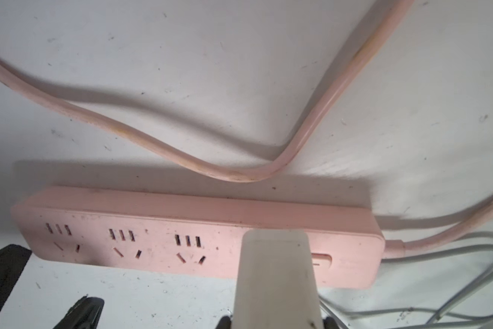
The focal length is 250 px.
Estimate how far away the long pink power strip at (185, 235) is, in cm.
15.3
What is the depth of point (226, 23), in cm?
12.0
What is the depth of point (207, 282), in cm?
21.3
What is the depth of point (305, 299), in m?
0.09
